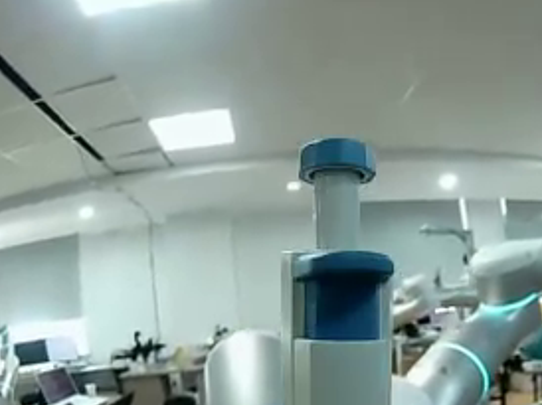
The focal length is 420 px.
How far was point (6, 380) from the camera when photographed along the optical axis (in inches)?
95.39

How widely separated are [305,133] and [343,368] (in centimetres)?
355.7

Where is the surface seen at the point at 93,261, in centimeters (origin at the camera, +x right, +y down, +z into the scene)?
(-239.5, 67.2, 529.0)

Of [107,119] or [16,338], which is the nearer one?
[107,119]

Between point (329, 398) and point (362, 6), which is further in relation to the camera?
point (362, 6)

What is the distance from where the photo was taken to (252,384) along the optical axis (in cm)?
32.3

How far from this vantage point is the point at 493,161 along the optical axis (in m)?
4.069

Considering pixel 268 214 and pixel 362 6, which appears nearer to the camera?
pixel 362 6

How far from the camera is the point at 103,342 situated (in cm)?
497.4

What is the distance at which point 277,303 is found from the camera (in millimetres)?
5078

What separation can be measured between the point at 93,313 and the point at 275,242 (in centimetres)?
259.0

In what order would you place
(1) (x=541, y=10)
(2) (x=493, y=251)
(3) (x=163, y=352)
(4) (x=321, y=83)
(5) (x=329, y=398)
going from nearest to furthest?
1. (5) (x=329, y=398)
2. (2) (x=493, y=251)
3. (1) (x=541, y=10)
4. (4) (x=321, y=83)
5. (3) (x=163, y=352)

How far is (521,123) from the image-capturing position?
129.43 inches

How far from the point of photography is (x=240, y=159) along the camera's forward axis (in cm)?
394.2

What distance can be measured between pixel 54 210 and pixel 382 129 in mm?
3447

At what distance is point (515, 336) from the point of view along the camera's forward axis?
0.529 metres

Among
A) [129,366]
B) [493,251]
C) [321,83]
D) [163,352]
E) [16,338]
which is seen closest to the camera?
[493,251]

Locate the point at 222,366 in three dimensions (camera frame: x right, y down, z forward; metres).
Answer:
(-0.047, 0.147, 0.361)

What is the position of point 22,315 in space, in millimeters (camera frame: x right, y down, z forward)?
(-3586, 1328, 5093)

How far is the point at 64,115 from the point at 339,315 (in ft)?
9.764

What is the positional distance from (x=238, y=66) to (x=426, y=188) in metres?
3.394

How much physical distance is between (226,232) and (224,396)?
16.549 ft

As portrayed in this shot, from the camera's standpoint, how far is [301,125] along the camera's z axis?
134.94 inches
